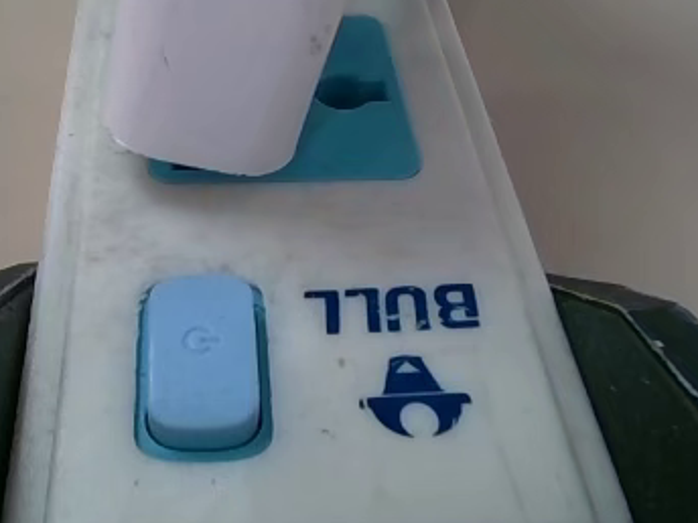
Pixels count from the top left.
**Depth estimate for the switch seen at 199,363, please.**
Roughly 0.076 meters

**If you measured straight from the switch seen at 199,363 to the spot at pixel 118,282 with a ruler, what would you get?**
Roughly 0.014 meters

**How far does the spot at pixel 110,228 lie from the point of view of this shot?**
Roughly 0.087 meters

**Judging from the image, how far is the spot at pixel 110,228 from the spot at pixel 27,268?**
Roughly 0.011 meters

**How much distance separates the camera from the spot at pixel 278,144?**
Roughly 0.089 meters

**what depth is the spot at pixel 374,465 at**
Roughly 0.075 meters

